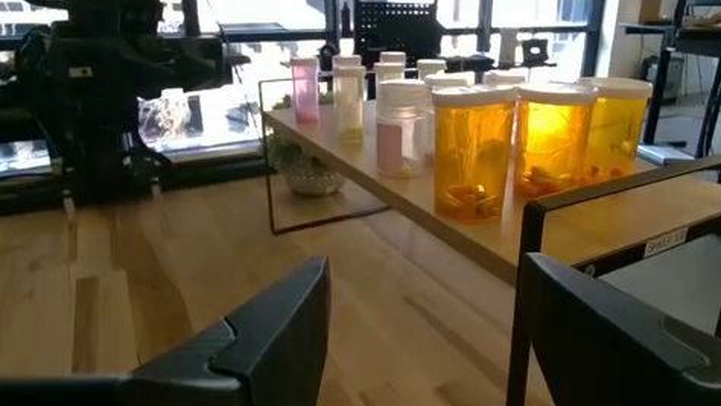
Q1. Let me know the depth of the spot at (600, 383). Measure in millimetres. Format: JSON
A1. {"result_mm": 73}

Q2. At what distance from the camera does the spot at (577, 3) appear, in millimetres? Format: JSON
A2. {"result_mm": 4564}

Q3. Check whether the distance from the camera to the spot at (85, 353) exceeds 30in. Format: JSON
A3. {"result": false}

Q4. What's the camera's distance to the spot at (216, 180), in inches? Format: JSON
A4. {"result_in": 30}

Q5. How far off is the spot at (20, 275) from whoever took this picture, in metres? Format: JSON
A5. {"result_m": 0.50}

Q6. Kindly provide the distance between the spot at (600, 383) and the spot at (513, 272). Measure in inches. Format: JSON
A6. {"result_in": 6}

